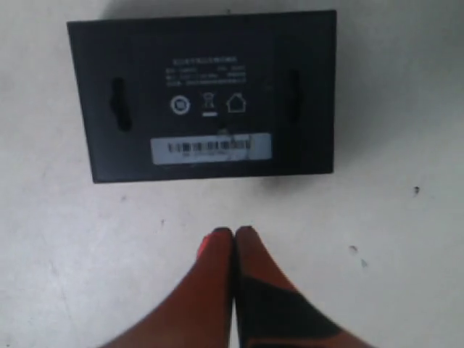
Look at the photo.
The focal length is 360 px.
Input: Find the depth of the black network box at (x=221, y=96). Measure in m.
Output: The depth is 0.110 m.
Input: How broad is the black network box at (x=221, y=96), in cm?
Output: Looks like 4.9 cm.
